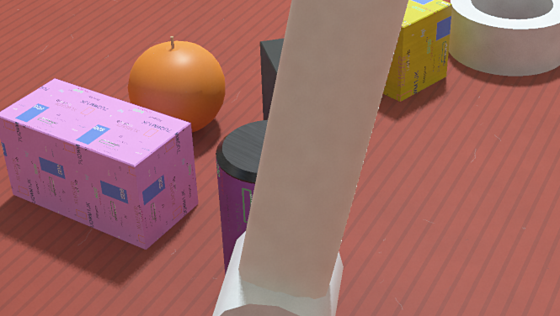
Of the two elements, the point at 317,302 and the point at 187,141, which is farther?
the point at 187,141

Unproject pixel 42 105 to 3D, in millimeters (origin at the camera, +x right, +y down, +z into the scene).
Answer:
(-176, -39, 697)

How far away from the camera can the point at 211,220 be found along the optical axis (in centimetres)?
69.6

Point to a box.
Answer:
[99,160]

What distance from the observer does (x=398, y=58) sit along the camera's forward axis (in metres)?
0.81

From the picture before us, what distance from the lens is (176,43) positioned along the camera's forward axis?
30.44 inches

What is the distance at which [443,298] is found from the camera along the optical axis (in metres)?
0.62

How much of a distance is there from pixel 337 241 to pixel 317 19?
0.12m

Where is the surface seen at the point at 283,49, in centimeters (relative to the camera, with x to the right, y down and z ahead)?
(0.1, -4.5, 38.9)

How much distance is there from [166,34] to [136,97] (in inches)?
8.03

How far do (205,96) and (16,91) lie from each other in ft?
0.69

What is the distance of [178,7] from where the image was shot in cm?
100.4

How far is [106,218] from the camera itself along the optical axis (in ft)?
2.22

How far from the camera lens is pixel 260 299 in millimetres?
438

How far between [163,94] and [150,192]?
12.0cm

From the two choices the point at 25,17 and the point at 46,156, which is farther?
the point at 25,17

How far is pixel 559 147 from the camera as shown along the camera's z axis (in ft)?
2.50
